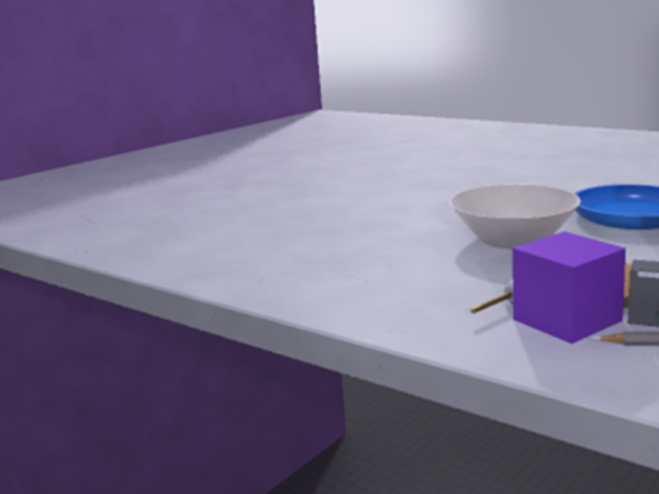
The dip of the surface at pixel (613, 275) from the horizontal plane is 90°.
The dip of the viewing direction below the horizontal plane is 18°.
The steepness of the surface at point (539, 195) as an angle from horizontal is 56°.
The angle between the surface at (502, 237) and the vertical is 40°.
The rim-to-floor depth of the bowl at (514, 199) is 4cm.
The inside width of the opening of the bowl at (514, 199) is 12cm.
